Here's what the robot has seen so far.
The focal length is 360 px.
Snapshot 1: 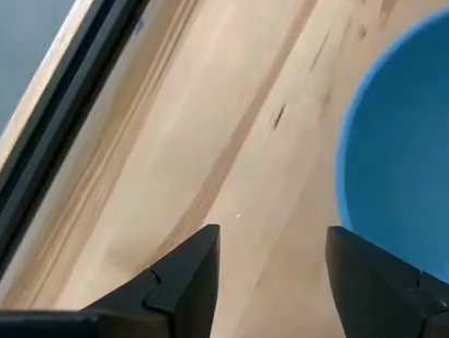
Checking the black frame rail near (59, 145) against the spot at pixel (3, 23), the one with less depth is the black frame rail near (59, 145).
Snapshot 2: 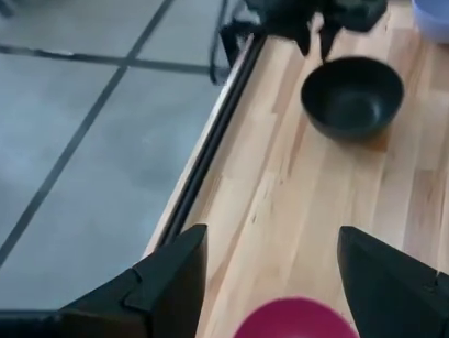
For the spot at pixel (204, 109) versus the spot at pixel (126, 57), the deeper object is the spot at pixel (126, 57).
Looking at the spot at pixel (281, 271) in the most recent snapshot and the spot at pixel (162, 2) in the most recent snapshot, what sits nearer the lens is the spot at pixel (281, 271) in the most recent snapshot.
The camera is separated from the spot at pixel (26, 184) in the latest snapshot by 2.084 metres.
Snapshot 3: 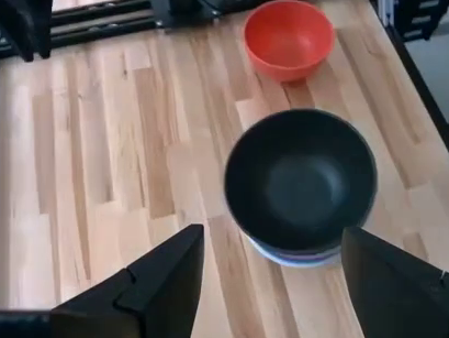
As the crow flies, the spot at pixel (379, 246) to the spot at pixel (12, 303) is 0.559 metres.
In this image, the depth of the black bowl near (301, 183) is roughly 0.396 metres.
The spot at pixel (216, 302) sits 0.486 metres from the camera.
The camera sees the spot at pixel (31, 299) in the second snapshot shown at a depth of 1.686 metres.
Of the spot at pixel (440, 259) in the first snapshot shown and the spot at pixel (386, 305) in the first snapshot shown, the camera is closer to the spot at pixel (386, 305) in the first snapshot shown.
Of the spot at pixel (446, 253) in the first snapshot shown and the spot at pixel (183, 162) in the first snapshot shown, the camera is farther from the spot at pixel (183, 162) in the first snapshot shown.
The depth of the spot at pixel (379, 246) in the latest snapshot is 0.086 metres.
